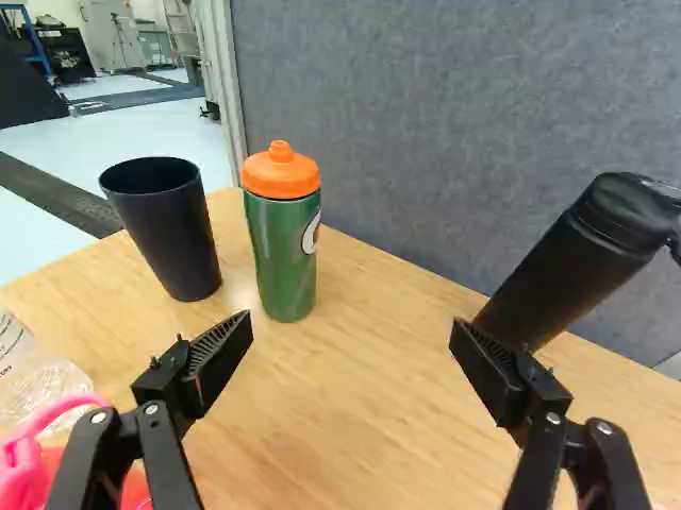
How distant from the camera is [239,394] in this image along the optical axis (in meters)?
0.275

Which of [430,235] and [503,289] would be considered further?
[430,235]

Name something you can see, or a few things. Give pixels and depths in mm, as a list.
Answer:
- green bottle (283, 255): 263 mm
- black bottle (570, 272): 219 mm
- counter (366, 404): 284 mm
- black cup (169, 228): 266 mm

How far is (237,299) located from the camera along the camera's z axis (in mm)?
365

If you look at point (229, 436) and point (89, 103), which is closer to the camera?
point (229, 436)

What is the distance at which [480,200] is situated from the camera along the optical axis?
382mm

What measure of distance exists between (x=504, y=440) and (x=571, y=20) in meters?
0.448

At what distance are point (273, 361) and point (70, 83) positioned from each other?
235.50 inches

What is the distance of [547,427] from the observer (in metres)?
0.099

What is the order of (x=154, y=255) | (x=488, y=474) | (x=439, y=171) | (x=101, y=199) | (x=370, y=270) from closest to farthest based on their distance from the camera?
(x=488, y=474) → (x=154, y=255) → (x=439, y=171) → (x=370, y=270) → (x=101, y=199)

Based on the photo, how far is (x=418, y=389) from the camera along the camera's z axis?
303 millimetres

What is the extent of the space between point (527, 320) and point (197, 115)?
3.992 meters

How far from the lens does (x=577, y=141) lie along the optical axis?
295 mm

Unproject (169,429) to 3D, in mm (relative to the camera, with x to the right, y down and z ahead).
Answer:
(-68, 63, 94)

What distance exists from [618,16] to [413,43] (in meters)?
0.208

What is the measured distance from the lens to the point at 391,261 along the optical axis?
469 millimetres

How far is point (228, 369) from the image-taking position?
0.484ft

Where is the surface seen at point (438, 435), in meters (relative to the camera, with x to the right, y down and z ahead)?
(0.096, 0.184, 0.269)
